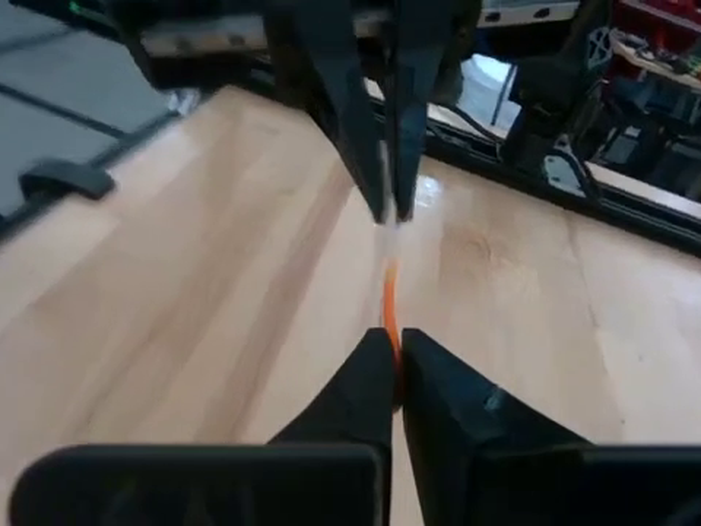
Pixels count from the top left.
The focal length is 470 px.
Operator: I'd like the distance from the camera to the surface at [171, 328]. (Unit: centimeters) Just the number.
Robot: 28.8
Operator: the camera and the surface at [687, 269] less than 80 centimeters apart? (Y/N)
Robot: Y
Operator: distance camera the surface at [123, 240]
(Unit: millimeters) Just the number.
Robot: 335
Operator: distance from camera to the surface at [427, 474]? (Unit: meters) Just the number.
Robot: 0.080
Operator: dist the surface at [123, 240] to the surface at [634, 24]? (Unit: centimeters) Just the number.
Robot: 377.5
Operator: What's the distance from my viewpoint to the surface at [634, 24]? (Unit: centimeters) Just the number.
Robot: 311.7
